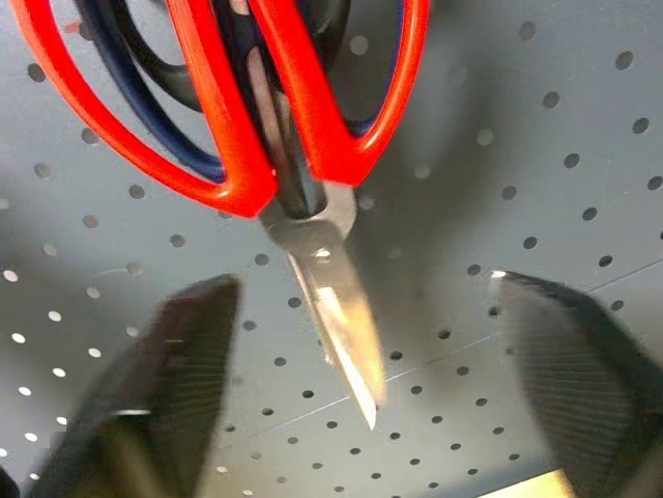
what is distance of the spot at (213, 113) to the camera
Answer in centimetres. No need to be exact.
8 cm.
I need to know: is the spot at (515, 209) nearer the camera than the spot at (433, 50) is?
No.
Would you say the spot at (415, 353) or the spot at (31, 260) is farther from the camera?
The spot at (415, 353).
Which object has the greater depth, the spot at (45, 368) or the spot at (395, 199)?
The spot at (45, 368).
